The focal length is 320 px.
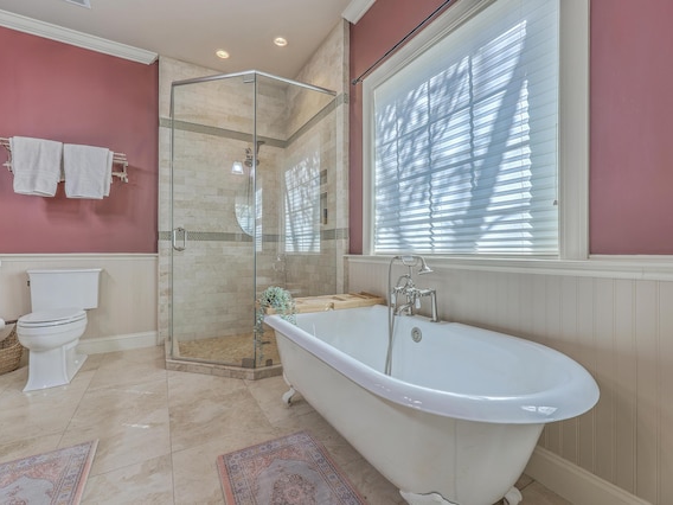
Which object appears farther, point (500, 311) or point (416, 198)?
point (416, 198)

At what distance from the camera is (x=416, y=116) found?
204 cm

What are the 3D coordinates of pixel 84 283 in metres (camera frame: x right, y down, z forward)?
(-2.06, 0.26, 2.58)

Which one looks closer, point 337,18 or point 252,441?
point 252,441

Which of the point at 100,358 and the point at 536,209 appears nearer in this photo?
the point at 536,209

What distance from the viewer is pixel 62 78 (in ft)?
8.84

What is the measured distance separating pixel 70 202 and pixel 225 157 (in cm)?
135

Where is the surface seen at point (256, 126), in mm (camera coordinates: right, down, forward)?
(-732, -1154, 2885)

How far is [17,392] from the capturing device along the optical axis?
6.64 ft

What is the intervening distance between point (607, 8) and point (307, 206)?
229 centimetres

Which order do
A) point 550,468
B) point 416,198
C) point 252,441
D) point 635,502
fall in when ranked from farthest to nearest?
1. point 416,198
2. point 252,441
3. point 550,468
4. point 635,502

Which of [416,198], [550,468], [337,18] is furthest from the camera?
[337,18]

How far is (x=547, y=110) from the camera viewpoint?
1356 millimetres

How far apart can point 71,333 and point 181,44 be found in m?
2.56

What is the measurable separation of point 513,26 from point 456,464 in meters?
1.84

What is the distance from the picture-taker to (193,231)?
2961 mm

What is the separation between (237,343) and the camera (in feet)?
9.16

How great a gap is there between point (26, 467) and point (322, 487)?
1262mm

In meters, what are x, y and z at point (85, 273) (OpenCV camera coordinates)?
(-2.06, 0.17, 2.59)

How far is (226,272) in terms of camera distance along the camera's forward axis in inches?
120

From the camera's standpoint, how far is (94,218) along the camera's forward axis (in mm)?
2787

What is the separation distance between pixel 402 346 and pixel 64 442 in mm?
1723

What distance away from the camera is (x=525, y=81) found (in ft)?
4.73
